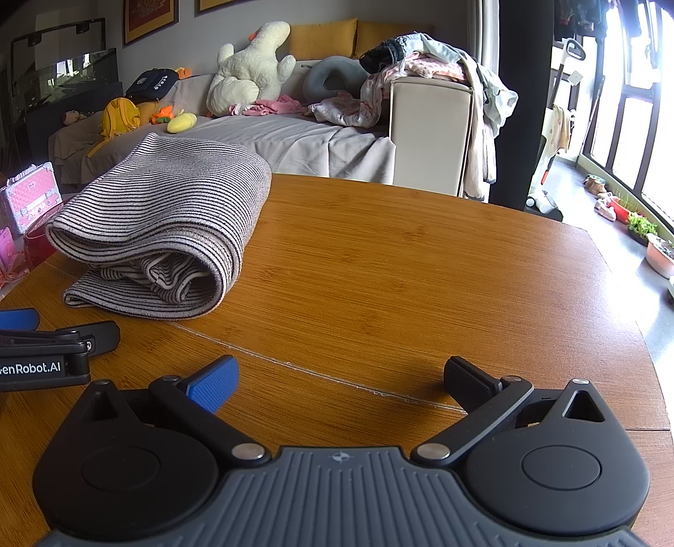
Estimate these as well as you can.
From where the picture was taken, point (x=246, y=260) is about 231 mm away.
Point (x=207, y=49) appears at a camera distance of 1488 mm.
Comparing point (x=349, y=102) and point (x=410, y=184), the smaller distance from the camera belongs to point (x=410, y=184).
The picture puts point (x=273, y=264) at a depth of 225 mm.
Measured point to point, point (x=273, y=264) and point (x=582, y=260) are 286 mm apart.
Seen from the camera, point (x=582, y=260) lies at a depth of 239 mm.
